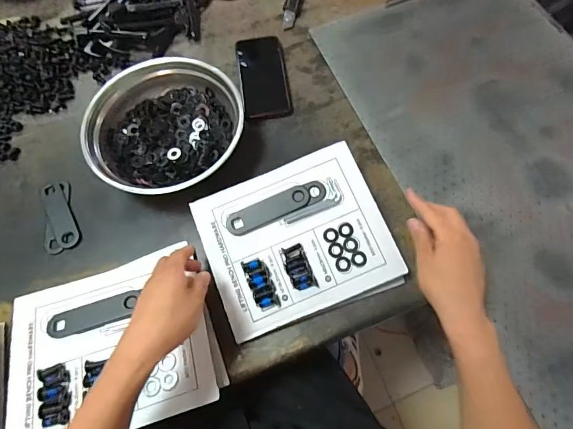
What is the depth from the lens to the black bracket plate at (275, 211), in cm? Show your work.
Edges: (226, 228), (324, 186)
True span across the line of sight ~ 13.9 cm
Apparent span = sqrt((324 - 226)**2 + (228 - 186)**2) = 107 px
Focal length ~ 370 px
Distance = focal length * true span / apparent span = 370 * 13.9 / 107 = 48.1 cm
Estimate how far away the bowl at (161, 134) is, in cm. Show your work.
Edges: (81, 125), (244, 125)
True span across the line of sight ~ 23.9 cm
Apparent span = 244 - 81 = 163 px
Distance = focal length * true span / apparent span = 370 * 23.9 / 163 = 54.3 cm
